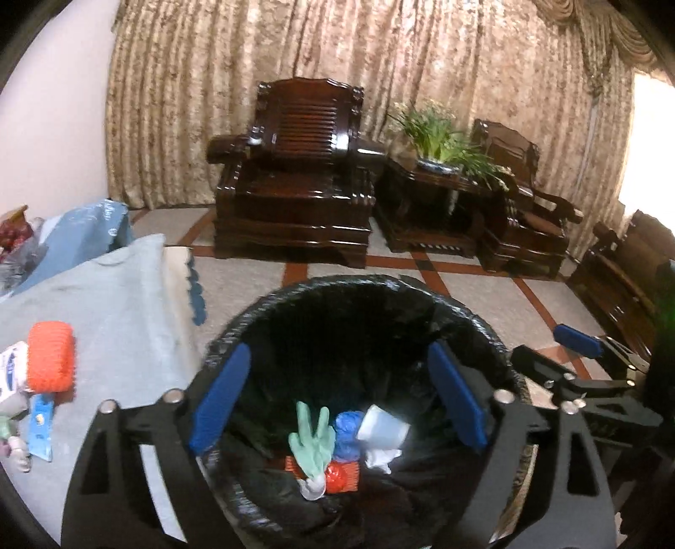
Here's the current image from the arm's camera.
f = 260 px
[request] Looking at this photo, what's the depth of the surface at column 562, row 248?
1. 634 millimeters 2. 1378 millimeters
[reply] 2.
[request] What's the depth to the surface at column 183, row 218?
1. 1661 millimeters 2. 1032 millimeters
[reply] 1.
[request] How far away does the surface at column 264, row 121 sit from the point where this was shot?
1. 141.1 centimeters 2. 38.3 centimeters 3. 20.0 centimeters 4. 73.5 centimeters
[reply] 1.
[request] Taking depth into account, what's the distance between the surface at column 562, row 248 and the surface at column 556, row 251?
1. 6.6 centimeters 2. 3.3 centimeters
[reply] 1.
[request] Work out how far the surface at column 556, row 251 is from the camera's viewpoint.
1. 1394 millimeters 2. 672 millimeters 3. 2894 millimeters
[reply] 1.
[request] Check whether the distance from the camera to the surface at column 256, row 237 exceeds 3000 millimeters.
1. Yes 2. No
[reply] 2.
